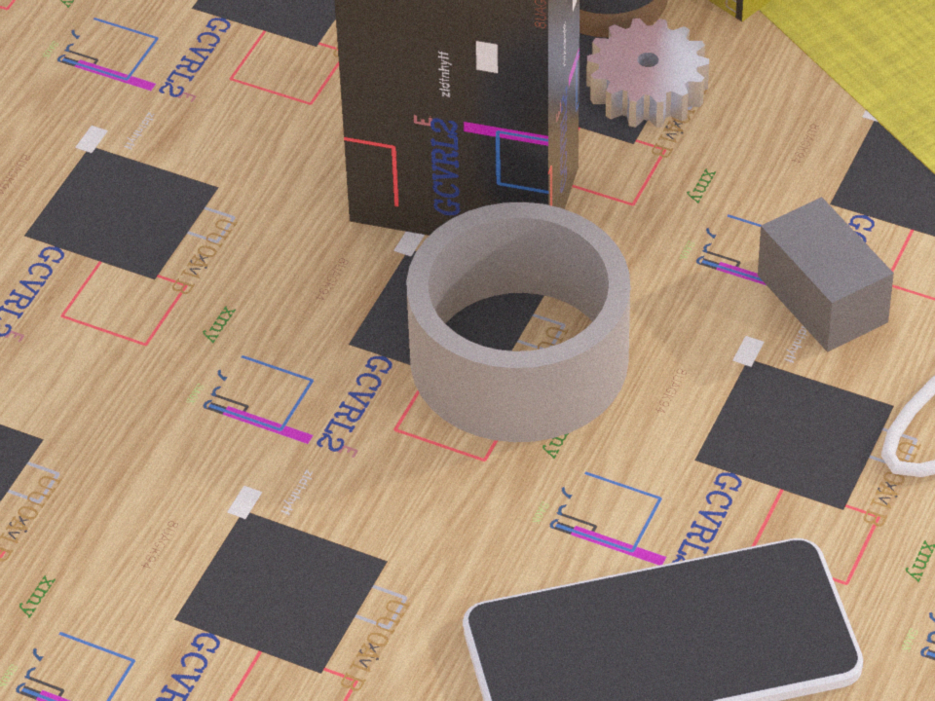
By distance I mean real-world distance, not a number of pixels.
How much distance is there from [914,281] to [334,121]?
0.277 metres

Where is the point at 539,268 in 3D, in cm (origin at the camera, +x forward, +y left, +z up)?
(144.9, -3.1, 3.6)

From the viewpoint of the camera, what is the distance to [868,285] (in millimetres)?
1418

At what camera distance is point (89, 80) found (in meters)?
1.555

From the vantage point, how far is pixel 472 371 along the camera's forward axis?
1378 millimetres

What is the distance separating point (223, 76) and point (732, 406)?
0.306 metres

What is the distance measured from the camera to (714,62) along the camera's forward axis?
5.101 feet

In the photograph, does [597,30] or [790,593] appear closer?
[790,593]

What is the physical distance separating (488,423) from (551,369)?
43 millimetres

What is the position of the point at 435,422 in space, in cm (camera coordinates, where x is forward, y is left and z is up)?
(141.5, 1.3, -3.0)

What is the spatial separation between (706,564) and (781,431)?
8.4 cm

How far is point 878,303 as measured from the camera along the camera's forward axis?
143.2cm

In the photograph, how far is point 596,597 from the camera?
134.2 cm

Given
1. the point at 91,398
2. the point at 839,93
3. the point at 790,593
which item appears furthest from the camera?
the point at 839,93

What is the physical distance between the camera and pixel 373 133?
4.740 feet

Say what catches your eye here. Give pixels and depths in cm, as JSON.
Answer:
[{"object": "gear", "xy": [648, 72], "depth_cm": 152.8}]

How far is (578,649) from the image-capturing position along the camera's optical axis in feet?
4.347

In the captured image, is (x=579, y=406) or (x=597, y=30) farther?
(x=597, y=30)
